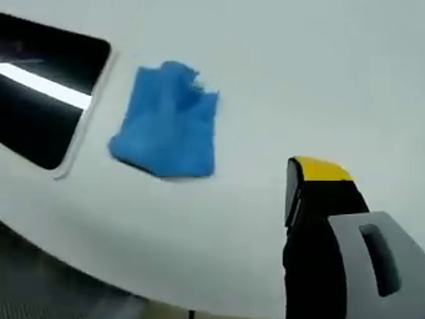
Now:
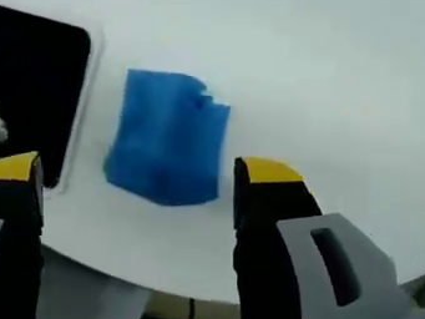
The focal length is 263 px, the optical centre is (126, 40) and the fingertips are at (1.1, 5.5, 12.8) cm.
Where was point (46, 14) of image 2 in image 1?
[74, 29]
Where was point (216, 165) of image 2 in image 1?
[210, 143]
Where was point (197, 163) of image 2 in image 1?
[193, 141]
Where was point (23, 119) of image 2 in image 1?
[35, 107]
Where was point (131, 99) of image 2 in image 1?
[138, 87]
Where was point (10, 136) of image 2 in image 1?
[20, 120]
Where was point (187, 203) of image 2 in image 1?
[184, 177]
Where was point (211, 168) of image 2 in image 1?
[205, 146]
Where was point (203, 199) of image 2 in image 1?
[199, 175]
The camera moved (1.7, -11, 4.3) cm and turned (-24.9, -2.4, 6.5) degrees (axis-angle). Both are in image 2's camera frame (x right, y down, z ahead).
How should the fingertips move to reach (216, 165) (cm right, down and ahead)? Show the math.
In image 1: (210, 143)
Lens distortion: large, but it has little effect on this depth
Corrected for the turn = (210, 143) rotated by (24.9, 2.4, -6.5) degrees = (221, 15)
Shift in y = 15 − 165 = -150 px
Pixels from centre = 15 − 40 = -25 px
Depth = (focal length × move down − pixels from centre × move ahead) / shift = (263 × (-11) − (-25) × 4.3) / (-150) = (-2893 − (-107.5)) / (-150) = -2785.5 / (-150) = 18.6 cm
Right of the camera ≈ 7.2 cm
Down from the camera ≈ 10.1 cm
Offset = (right, down, depth) − fingertips = (7.2, 10.1, 18.6) − (1.1, 5.5, 12.8) = (6.1, 4.6, 5.8) cm
Between the fingers? no
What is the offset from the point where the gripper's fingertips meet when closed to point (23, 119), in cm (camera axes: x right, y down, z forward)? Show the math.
In image 1: (35, 107)
Lens distortion: large, but it has little effect on this depth
Corrected for the turn = (35, 107) rotated by (24.9, 2.4, -6.5) degrees = (51, 0)
Shift in y = 0 − 119 = -119 px
Pixels from centre = 0 − 40 = -40 px
Depth = (focal length × move down − pixels from centre × move ahead) / shift = (263 × (-11) − (-40) × 4.3) / (-119) = (-2893 − (-172)) / (-119) = -2721 / (-119) = 22.9 cm
Right of the camera ≈ -9.8 cm
Down from the camera ≈ 7.5 cm
Offset = (right, down, depth) − fingertips = (-9.8, 7.5, 22.9) − (1.1, 5.5, 12.8) = (-10.9, 2.0, 10.1) cm
Between the fingers? no
